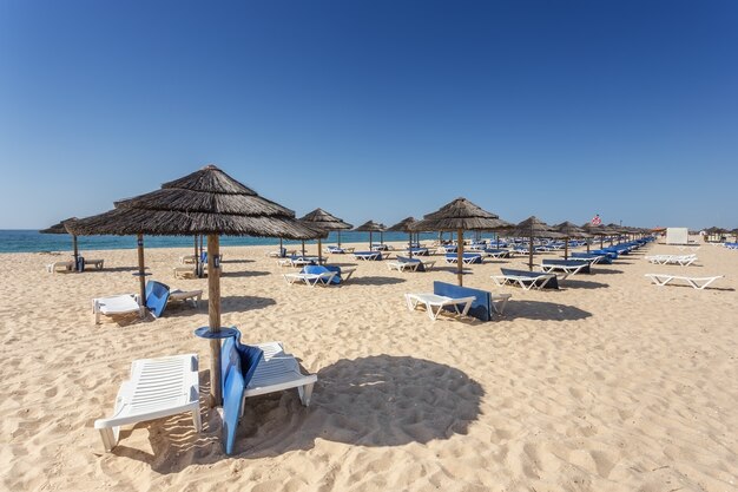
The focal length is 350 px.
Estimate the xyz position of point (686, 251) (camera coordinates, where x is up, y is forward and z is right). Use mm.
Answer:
(-478, 28406, 25765)

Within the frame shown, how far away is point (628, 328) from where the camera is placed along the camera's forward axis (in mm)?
6676

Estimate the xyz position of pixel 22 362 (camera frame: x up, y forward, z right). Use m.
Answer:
(-1.59, 4.79, -4.73)

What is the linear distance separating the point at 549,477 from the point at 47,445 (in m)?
4.19

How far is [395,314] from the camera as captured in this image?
759 cm

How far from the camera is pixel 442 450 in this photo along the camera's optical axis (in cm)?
299

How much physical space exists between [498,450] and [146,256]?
27.5 meters

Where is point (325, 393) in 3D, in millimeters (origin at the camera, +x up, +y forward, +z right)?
(-1676, 3984, -489)

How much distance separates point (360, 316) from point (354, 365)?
2.56 meters

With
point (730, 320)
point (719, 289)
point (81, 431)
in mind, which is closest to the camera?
point (81, 431)

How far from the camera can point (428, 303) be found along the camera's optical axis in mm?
7137

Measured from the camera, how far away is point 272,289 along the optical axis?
34.4ft

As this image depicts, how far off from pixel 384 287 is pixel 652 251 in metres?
27.5

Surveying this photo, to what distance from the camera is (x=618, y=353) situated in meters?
5.37

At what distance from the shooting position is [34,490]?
8.35ft

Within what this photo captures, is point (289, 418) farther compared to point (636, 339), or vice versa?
point (636, 339)

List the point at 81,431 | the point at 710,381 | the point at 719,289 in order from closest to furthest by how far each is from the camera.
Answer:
1. the point at 81,431
2. the point at 710,381
3. the point at 719,289

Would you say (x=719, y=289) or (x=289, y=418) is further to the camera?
(x=719, y=289)

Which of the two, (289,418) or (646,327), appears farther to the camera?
(646,327)

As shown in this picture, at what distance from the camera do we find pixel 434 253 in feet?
85.9

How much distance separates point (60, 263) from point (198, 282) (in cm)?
682

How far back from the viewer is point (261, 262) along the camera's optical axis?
18781 mm

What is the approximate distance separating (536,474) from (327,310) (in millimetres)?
5652
